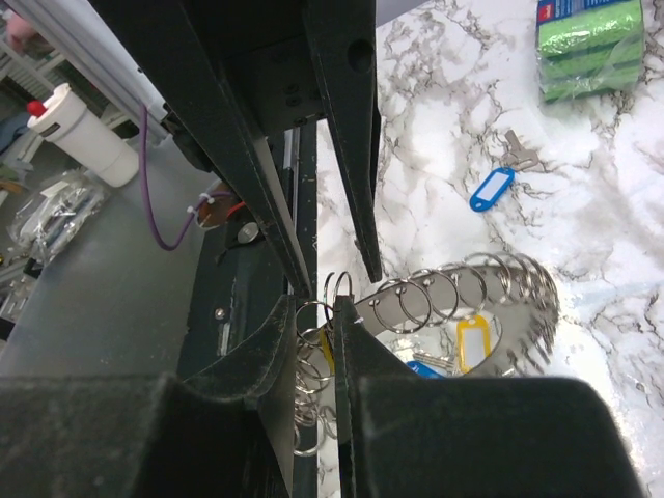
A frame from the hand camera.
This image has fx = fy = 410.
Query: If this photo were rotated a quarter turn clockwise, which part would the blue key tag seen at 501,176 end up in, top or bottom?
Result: Bottom
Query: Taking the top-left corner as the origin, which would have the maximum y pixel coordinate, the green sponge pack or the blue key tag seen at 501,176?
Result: The blue key tag
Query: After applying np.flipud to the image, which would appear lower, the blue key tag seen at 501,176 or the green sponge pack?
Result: The green sponge pack
